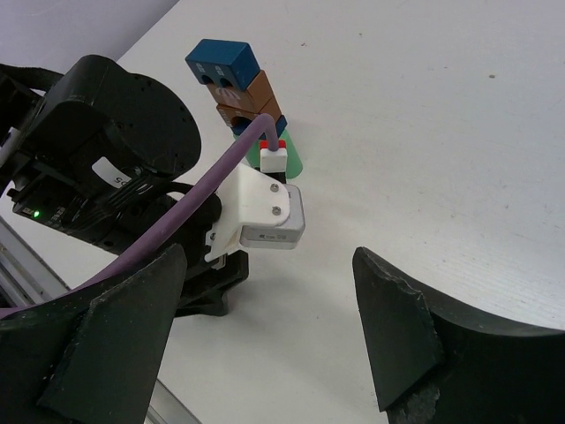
The brown brick at column 256, row 91 lies at roughly thirty-two centimetres from the camera.
Of the green cylinder at column 293, row 161 and the point at column 24, row 94, the one farther from the camera is the green cylinder at column 293, row 161.
The camera sees the point at column 98, row 218 at a depth of twenty-one centimetres.
The estimated depth of the point at column 410, row 89 from the camera is forty-three centimetres.
The point at column 216, row 248 is at a depth of twenty-three centimetres.
